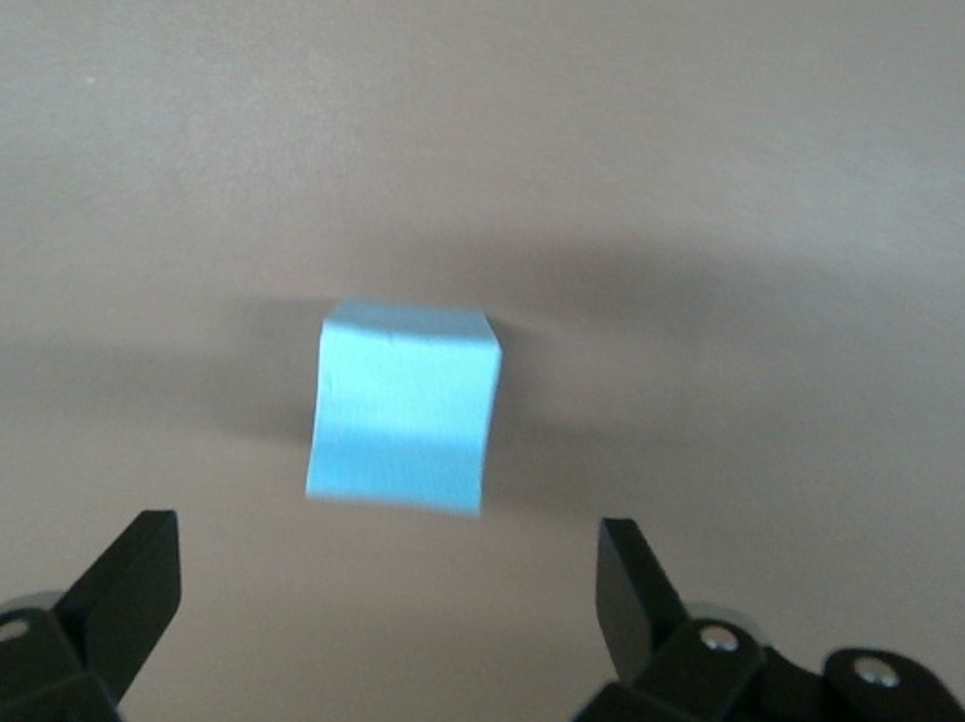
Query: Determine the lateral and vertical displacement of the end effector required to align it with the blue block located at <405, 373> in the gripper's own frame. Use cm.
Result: right: 0.1, then up: 3.0
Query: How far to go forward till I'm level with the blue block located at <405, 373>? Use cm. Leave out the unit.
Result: 6.9
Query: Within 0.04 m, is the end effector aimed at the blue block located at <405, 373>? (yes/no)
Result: yes
